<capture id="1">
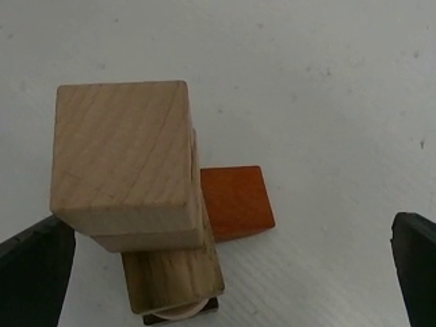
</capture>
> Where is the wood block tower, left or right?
left
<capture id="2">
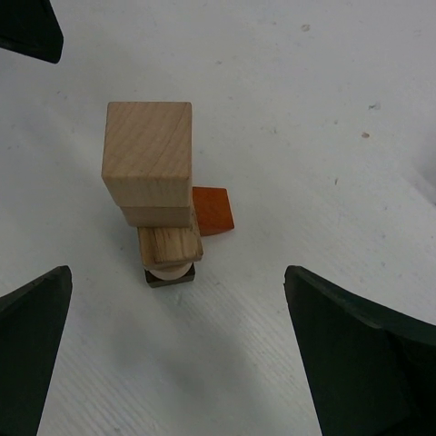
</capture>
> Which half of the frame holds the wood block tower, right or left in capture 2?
left
